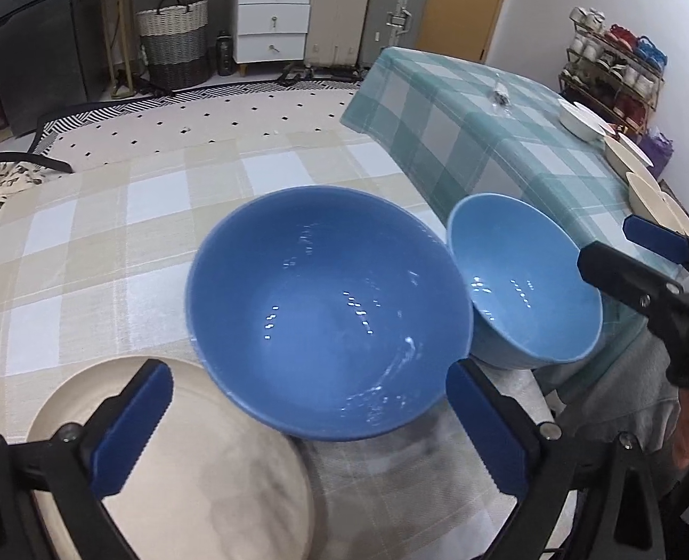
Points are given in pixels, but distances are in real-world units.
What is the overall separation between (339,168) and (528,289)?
26.1 centimetres

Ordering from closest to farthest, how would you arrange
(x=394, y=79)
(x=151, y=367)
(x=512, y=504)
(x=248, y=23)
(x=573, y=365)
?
(x=151, y=367) → (x=512, y=504) → (x=573, y=365) → (x=394, y=79) → (x=248, y=23)

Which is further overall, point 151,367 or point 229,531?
point 229,531

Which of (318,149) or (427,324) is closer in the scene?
(427,324)

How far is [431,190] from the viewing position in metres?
0.53

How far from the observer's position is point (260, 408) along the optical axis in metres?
0.15

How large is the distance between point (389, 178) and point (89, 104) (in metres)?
1.48

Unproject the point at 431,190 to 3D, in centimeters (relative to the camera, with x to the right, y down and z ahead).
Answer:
(15.0, -14.9, 52.7)

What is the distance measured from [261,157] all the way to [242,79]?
1.28m

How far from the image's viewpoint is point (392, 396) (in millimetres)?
191

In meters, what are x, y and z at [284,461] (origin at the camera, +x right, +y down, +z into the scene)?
(-0.033, 0.111, 0.175)

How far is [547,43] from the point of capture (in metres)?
1.58

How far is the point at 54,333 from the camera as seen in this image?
20.1 cm

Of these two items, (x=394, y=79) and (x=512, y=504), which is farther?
(x=394, y=79)

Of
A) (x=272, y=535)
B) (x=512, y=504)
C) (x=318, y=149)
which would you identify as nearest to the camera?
(x=272, y=535)

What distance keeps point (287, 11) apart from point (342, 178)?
1.31 meters

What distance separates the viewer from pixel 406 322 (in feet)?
0.77

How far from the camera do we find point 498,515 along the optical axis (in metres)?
0.19

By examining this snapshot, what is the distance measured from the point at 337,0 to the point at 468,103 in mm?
1255

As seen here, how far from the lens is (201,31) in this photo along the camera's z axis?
1.04 metres

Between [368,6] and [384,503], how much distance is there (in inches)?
70.24

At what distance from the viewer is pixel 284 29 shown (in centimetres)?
116.0

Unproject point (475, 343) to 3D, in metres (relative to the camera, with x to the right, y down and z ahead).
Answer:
(0.097, 0.047, 0.224)
